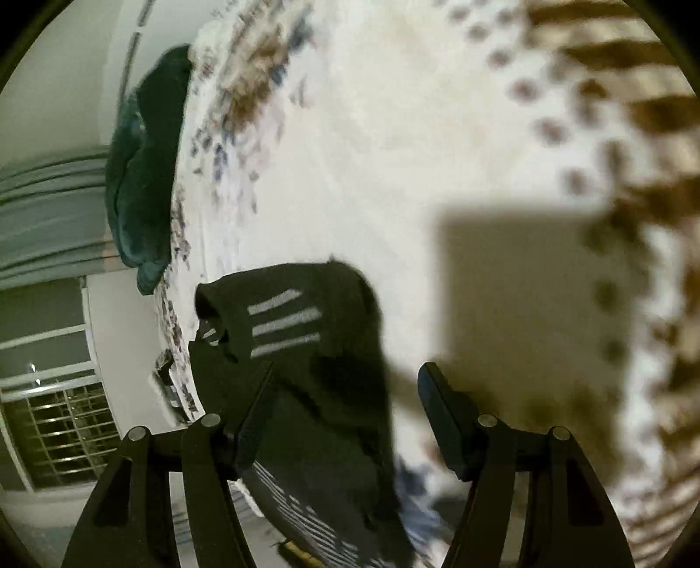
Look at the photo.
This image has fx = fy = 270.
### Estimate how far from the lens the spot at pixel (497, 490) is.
4.5 cm.

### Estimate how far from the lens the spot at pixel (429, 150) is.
12.1 cm.

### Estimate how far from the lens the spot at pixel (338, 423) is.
18.0 cm.

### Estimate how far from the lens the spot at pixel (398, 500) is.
16.7 cm.

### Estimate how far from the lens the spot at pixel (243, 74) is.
27.4 cm.

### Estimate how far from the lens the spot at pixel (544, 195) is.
8.6 cm.

